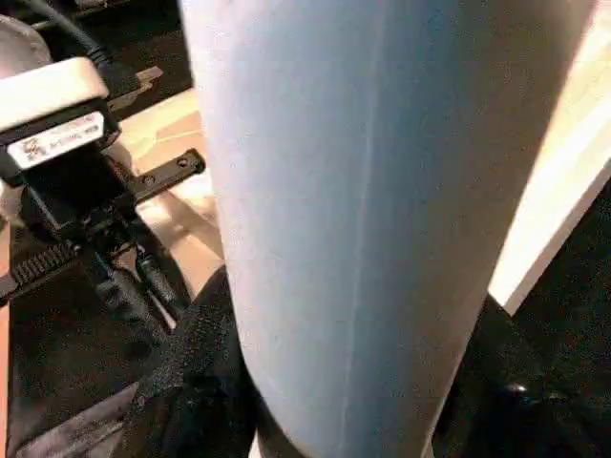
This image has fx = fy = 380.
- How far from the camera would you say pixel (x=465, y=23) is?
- 1.4 inches
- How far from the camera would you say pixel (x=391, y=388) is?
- 2.4 inches
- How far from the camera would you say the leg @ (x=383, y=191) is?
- 1.7 inches
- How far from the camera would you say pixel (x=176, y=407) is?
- 2.4 inches
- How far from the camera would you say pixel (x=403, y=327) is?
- 2.1 inches
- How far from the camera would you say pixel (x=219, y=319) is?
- 3.0 inches
